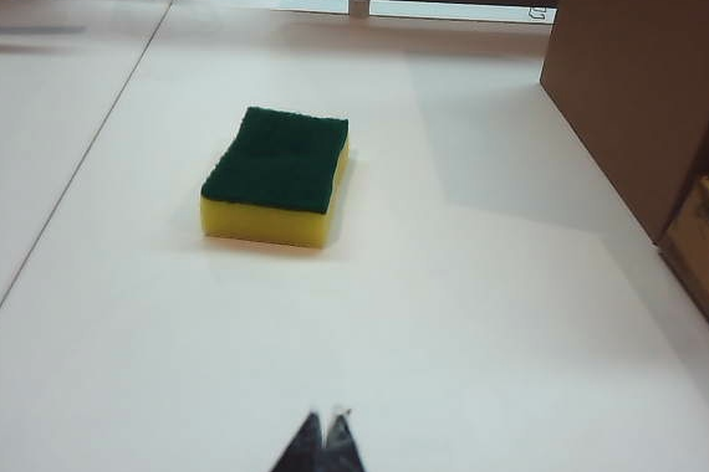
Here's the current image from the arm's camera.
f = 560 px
does the gripper need to shift left to line up with the box located at (656,67)
(Y/N) Answer: N
Say whether the sponge located at (268,191) is left of the gripper. (Y/N) Answer: Y
